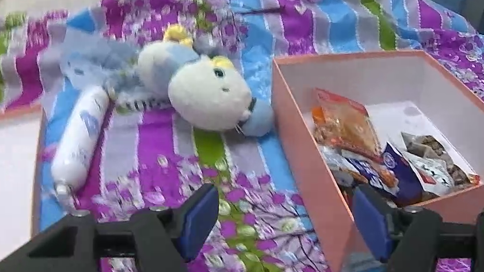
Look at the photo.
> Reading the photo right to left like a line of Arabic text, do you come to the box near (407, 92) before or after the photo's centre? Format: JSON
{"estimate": "before"}
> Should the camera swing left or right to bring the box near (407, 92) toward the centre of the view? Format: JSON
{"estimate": "right"}
